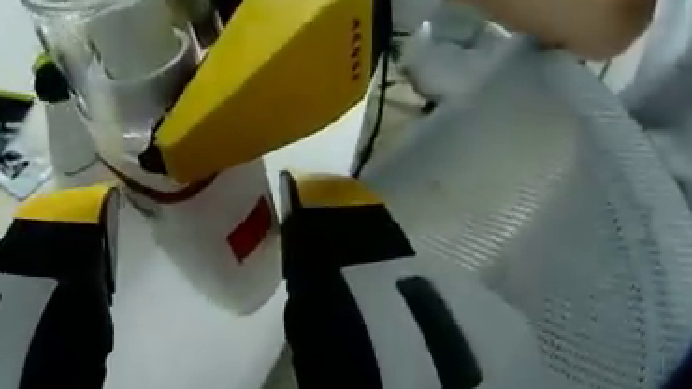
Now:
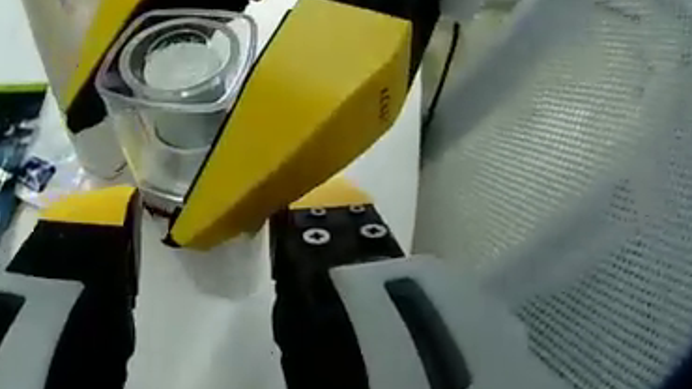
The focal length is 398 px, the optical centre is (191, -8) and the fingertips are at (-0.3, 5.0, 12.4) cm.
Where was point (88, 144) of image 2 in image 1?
[64, 149]
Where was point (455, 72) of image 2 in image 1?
[376, 154]
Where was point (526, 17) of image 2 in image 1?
[446, 113]
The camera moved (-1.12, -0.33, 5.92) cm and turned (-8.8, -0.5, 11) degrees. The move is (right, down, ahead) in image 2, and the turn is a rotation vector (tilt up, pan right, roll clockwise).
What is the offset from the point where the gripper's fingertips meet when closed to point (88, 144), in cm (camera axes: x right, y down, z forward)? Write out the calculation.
In image 1: (64, 149)
Lens distortion: too large to triangulate
Depth: about 18.0 cm
Right of the camera: about -5.0 cm
Down from the camera: about 7.4 cm
From the fingertips = (right, down, depth) - fingertips = (-5.0, 7.4, 18.0) - (-0.3, 5.0, 12.4) = (-4.7, 2.4, 5.6) cm
Between the fingers? no
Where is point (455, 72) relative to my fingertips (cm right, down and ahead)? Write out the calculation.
In image 1: (376, 154)
Lens distortion: too large to triangulate
Depth: about 24.9 cm
Right of the camera: about 20.0 cm
Down from the camera: about 6.0 cm
From the fingertips = (right, down, depth) - fingertips = (20.0, 6.0, 24.9) - (-0.3, 5.0, 12.4) = (20.3, 1.0, 12.5) cm
Between the fingers? no
